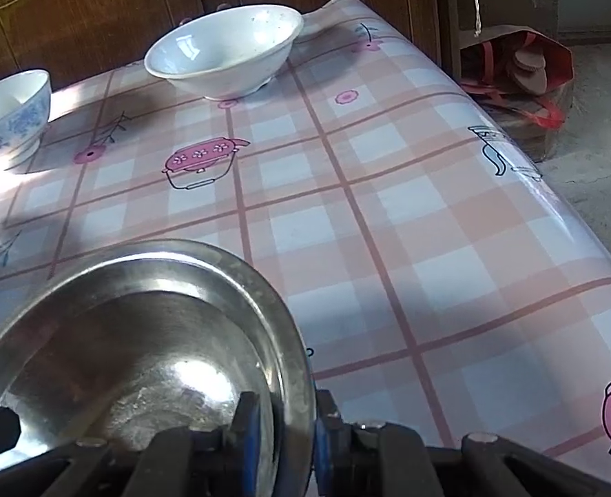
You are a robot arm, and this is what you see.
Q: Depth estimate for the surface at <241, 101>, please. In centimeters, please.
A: 45.0 centimeters.
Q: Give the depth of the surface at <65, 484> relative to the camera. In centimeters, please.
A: 6.5 centimeters.
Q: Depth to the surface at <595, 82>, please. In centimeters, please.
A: 128.2 centimeters.
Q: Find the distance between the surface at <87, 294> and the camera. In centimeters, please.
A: 18.5 centimeters.
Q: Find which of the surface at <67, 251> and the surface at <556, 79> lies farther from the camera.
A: The surface at <556, 79>.
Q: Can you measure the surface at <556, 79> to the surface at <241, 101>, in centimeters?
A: 89.3 centimeters.
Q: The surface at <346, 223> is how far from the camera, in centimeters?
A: 29.6 centimeters.
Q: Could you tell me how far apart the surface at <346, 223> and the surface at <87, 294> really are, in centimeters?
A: 15.7 centimeters.
